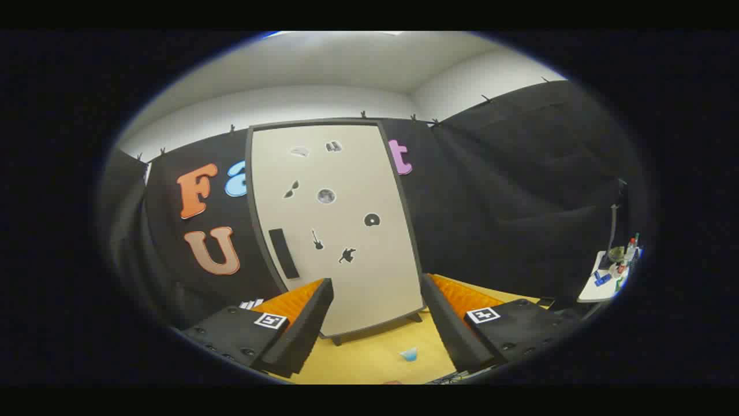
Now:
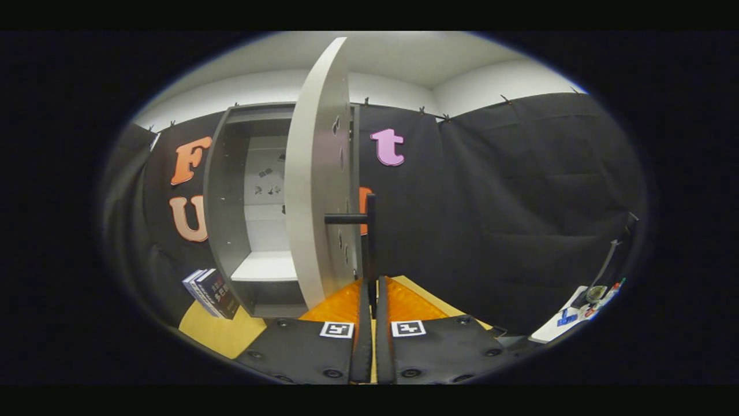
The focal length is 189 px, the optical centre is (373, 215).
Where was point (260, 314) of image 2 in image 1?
hidden
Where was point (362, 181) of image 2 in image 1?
hidden
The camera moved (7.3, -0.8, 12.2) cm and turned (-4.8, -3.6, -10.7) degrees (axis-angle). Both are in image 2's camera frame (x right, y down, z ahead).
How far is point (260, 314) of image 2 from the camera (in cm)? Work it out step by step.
Same point in image 1: hidden, so can't triangulate
Depth by eye ≈ 49.9 cm
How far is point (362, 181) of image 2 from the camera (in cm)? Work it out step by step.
Same point in image 1: hidden, so can't triangulate
Depth by eye ≈ 86.5 cm
